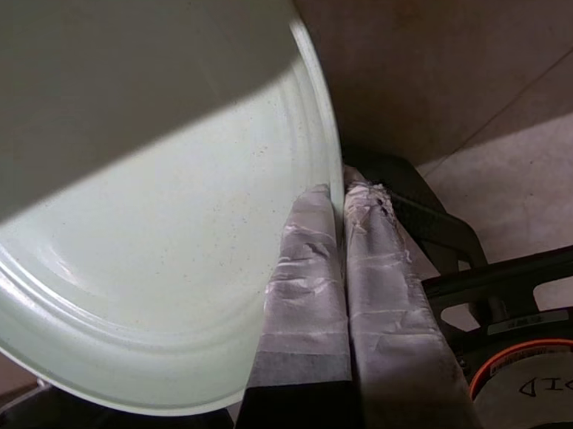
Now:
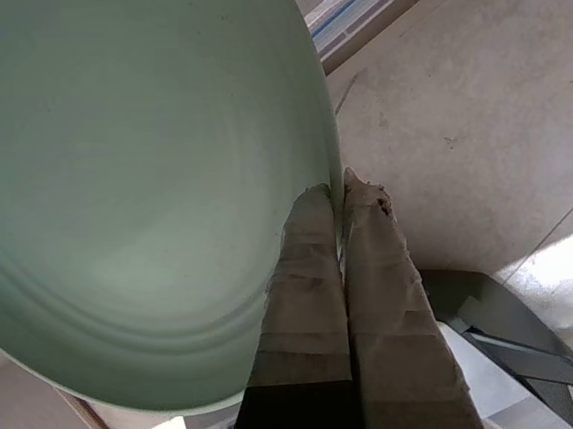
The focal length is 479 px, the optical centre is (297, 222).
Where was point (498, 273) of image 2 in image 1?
[421, 166]
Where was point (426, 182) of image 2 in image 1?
[371, 59]
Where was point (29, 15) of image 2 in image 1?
out of view
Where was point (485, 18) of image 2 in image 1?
out of view
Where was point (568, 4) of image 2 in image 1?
out of view
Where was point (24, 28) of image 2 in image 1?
out of view
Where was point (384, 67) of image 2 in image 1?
out of view
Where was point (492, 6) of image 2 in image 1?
out of view
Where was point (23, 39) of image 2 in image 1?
out of view
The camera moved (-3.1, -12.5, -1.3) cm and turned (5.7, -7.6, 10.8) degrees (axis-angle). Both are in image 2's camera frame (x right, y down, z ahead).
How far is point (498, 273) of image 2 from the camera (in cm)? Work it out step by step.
In image 1: (421, 166)
Lens distortion: small
With the camera's turn undone = (421, 166) rotated by (-5.7, 7.6, -10.8) degrees = (481, 183)
Shift in y = 183 - 273 = -90 px
Pixels from centre = 183 - 222 = -39 px
Depth = (focal length * move down - pixels from centre * move ahead) / shift = (479 * (-12.5) - (-39) * (-1.3)) / (-90) = (-5987.5 - 50.7) / (-90) = -6038.2 / (-90) = 67.1 cm
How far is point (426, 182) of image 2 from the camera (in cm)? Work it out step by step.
In image 1: (371, 59)
Lens distortion: small
With the camera's turn undone = (371, 59) rotated by (-5.7, 7.6, -10.8) degrees = (406, 90)
Shift in y = 90 - 182 = -92 px
Pixels from centre = 90 - 222 = -132 px
Depth = (focal length * move down - pixels from centre * move ahead) / shift = (479 * (-12.5) - (-132) * (-1.3)) / (-92) = (-5987.5 - 171.6) / (-92) = -6159.1 / (-92) = 66.9 cm
